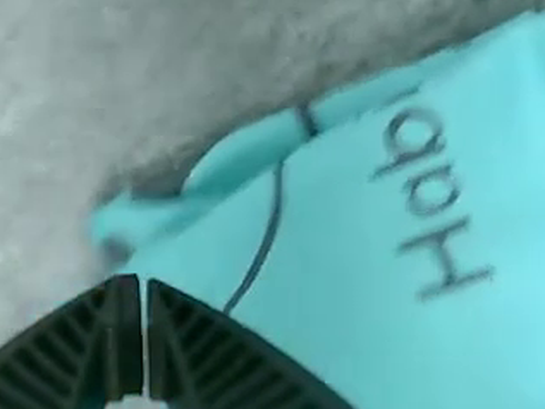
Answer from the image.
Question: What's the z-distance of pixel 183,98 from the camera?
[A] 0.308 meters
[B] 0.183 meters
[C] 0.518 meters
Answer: B

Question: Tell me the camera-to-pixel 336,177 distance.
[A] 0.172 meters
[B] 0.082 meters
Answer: A

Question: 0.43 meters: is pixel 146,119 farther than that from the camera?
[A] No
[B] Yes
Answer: A

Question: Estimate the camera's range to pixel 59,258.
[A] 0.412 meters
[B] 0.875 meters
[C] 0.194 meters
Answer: C

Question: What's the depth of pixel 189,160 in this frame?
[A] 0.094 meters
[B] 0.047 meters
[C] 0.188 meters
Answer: C

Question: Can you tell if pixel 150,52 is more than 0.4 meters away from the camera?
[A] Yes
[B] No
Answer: B

